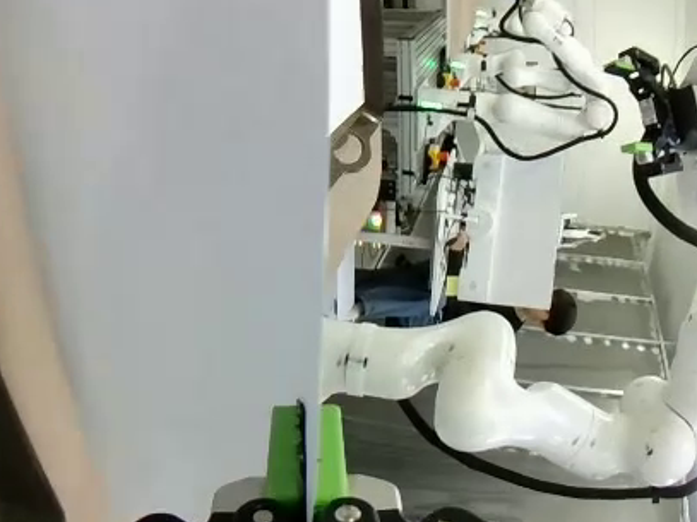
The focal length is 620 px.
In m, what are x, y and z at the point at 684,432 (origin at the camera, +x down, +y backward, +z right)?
(0.268, -0.852, 0.534)

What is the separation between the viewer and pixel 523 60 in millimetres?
2702

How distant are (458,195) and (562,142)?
53.2 centimetres

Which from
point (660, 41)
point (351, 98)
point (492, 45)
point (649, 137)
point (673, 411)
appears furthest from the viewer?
point (660, 41)

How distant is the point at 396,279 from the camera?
9.672ft

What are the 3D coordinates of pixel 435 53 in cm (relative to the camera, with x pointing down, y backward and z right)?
(-89.7, -258.6, 39.6)

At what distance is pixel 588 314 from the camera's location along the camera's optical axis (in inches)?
202.64

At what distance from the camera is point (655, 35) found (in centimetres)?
463.8

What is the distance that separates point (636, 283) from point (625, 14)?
245.5 cm

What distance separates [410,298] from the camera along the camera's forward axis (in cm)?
279.9

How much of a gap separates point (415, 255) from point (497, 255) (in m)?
0.57

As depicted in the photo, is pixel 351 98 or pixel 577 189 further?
pixel 577 189

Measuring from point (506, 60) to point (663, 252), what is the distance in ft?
11.27

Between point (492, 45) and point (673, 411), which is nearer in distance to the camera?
point (673, 411)

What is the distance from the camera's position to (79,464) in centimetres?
33.0

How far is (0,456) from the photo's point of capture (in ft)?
0.81

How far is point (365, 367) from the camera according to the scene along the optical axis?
0.94 meters

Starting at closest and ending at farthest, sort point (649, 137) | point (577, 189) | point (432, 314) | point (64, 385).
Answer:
point (64, 385)
point (649, 137)
point (432, 314)
point (577, 189)

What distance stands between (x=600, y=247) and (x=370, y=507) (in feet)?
20.55

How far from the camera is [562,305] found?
3.01m

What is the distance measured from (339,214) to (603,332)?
15.449ft

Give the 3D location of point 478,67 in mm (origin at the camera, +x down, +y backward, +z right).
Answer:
(-989, -3054, 690)

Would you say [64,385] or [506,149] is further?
[506,149]
